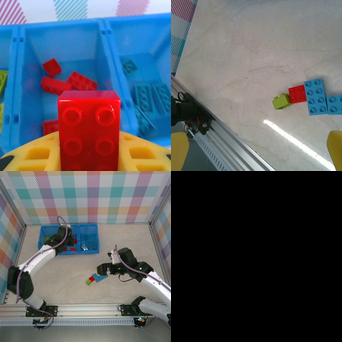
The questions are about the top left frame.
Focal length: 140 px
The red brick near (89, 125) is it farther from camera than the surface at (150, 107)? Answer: no
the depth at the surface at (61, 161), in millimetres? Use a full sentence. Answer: From the viewpoint of this photo, the surface at (61, 161) is 58 millimetres away.
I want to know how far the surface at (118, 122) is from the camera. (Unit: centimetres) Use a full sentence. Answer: The surface at (118, 122) appears at a camera distance of 6.7 centimetres.
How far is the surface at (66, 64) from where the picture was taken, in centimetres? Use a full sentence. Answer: The surface at (66, 64) sits 34.9 centimetres from the camera.
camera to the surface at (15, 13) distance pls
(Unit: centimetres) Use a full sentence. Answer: The surface at (15, 13) has a depth from the camera of 38.5 centimetres.
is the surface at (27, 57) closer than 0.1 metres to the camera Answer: no
